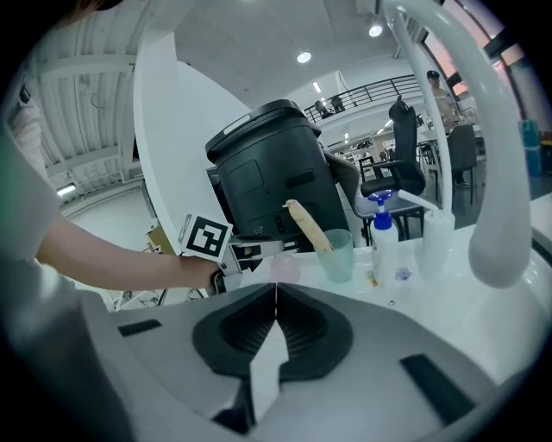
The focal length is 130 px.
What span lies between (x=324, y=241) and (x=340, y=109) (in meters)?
6.223

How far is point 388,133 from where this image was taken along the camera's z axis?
345.8cm

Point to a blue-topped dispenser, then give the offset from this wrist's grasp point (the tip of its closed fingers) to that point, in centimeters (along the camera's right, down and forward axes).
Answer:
(385, 243), offset (17.6, -1.2, 6.1)

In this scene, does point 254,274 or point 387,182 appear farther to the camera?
point 387,182

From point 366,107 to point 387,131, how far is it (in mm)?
1198

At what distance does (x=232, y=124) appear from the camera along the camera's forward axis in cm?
43.9

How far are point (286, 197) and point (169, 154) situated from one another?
52.0 centimetres

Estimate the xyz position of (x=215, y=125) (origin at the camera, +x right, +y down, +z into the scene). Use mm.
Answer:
(-964, -1395, 1650)

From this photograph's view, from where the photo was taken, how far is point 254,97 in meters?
3.404

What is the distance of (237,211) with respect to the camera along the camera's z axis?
0.637 meters

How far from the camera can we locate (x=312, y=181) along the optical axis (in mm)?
506

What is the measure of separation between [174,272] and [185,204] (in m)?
0.371

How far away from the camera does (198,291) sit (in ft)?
2.091

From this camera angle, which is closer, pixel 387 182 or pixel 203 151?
pixel 203 151

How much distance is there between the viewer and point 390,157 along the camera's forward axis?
11.361 ft

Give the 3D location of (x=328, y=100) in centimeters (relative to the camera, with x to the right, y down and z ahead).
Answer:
(201.2, -466.5, 402.6)

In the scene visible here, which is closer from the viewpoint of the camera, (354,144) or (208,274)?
(208,274)

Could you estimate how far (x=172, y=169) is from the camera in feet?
1.364
